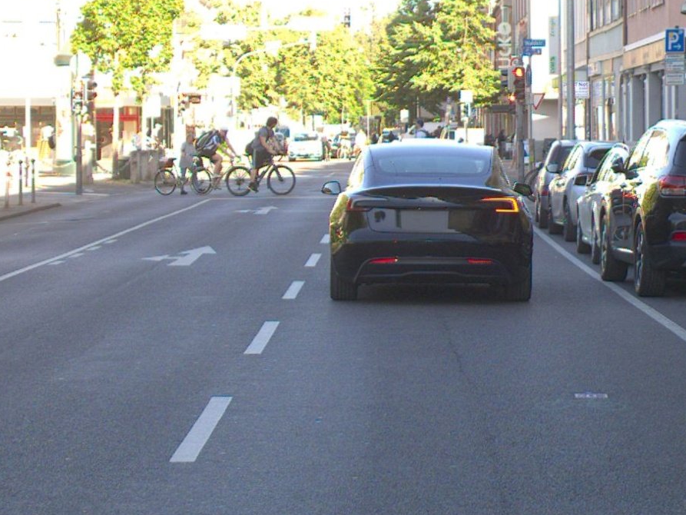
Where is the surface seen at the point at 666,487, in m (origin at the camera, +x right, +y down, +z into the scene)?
(1.42, 1.01, 11.59)

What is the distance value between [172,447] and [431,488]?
1988 mm

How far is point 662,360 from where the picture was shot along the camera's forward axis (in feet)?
58.5

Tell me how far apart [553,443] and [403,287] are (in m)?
12.5

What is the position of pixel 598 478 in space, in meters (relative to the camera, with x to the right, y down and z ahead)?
(1.14, 0.98, 11.80)

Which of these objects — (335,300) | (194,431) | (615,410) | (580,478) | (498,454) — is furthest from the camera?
(335,300)

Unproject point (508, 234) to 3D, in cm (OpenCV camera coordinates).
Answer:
(144, -20, 2291)

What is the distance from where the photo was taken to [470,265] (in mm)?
22891

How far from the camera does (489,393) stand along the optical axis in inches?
608

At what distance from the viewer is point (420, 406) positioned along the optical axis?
48.1 ft

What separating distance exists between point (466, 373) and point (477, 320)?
4606 mm

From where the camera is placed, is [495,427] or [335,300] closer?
[495,427]

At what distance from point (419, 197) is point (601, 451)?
33.9ft

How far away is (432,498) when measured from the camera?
11.1 m

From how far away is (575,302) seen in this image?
23877mm

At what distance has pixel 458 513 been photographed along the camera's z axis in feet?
35.2

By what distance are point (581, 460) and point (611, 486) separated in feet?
2.27

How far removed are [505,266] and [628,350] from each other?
4311mm

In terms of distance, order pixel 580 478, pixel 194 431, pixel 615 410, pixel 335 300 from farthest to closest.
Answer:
pixel 335 300
pixel 615 410
pixel 194 431
pixel 580 478

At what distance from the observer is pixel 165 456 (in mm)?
12513

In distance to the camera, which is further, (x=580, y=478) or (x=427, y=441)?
(x=427, y=441)

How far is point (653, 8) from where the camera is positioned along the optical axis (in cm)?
7818

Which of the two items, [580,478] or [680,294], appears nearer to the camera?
[580,478]
